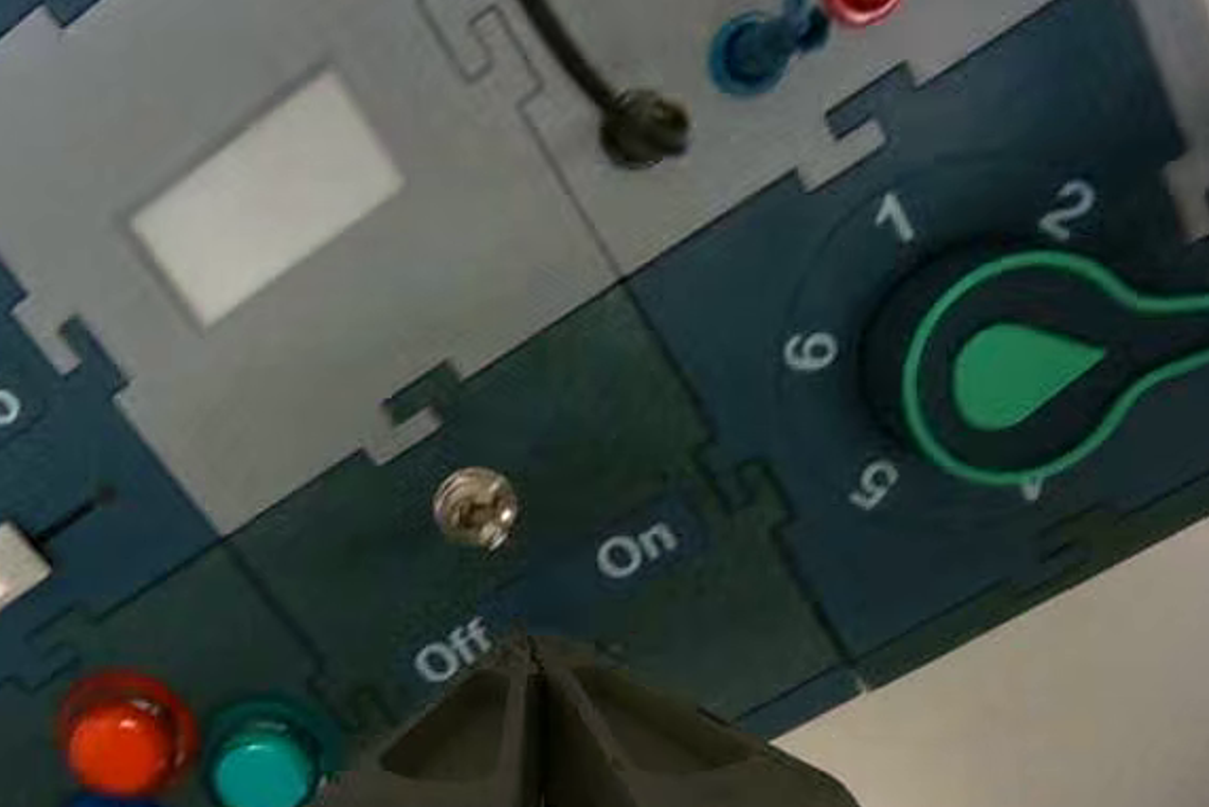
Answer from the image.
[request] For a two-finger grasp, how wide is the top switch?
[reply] 0.7 inches
